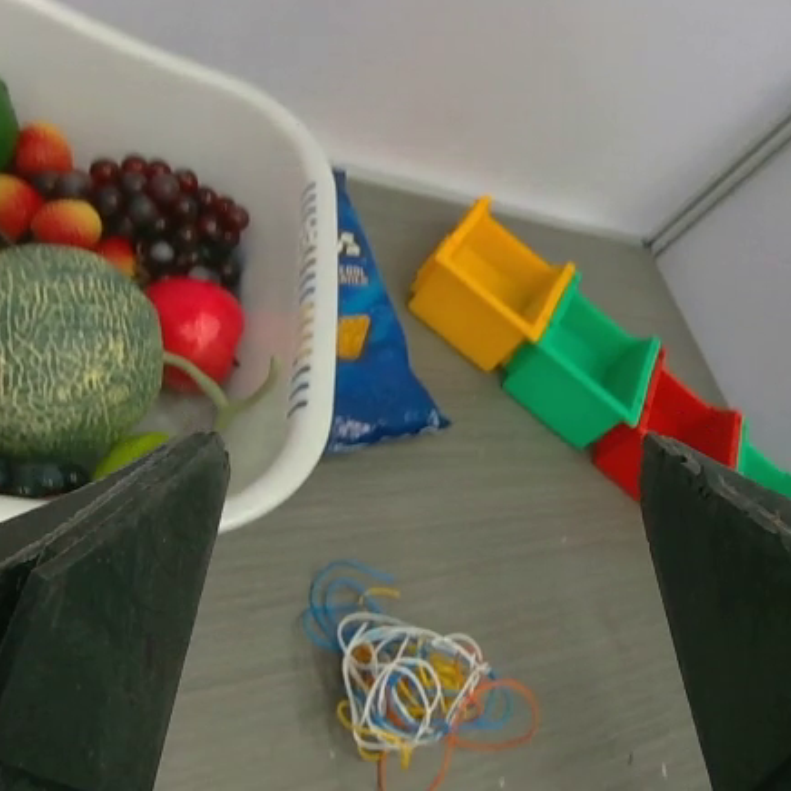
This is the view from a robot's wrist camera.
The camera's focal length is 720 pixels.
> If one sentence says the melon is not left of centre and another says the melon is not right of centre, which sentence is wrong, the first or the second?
The first
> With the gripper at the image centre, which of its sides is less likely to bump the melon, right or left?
Right
